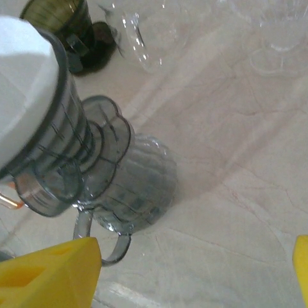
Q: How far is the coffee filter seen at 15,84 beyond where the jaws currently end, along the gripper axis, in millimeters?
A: 50 millimeters ahead.
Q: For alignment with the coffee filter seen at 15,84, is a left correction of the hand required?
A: Yes
